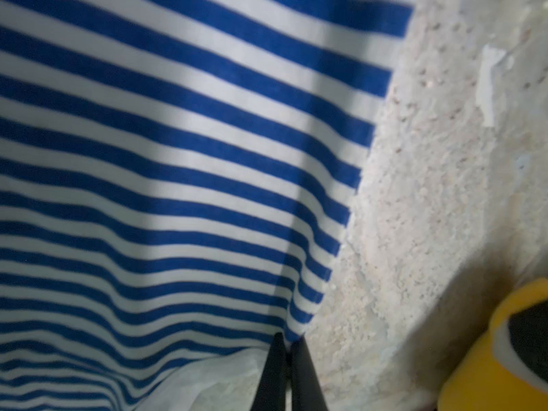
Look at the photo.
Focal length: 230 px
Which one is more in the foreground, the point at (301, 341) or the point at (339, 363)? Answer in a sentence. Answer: The point at (301, 341) is closest.
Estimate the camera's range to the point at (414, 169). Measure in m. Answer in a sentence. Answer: The depth is 0.076 m.
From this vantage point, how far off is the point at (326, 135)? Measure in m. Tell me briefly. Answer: About 0.066 m.
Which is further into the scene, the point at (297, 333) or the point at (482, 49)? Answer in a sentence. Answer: The point at (297, 333) is further.
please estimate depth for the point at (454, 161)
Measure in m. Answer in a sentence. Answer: The camera is 0.076 m from the point at (454, 161).
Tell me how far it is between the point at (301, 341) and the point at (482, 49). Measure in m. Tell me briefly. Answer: Somewhere around 0.104 m.
